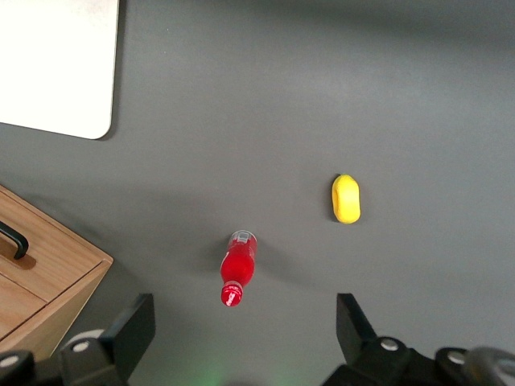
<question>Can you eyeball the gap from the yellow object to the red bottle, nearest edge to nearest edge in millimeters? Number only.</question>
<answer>146</answer>
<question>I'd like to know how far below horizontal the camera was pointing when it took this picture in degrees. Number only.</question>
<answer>77</answer>
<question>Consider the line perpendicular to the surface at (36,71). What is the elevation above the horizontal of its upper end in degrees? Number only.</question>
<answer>90</answer>
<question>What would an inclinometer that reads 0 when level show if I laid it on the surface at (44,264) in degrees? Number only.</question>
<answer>90</answer>
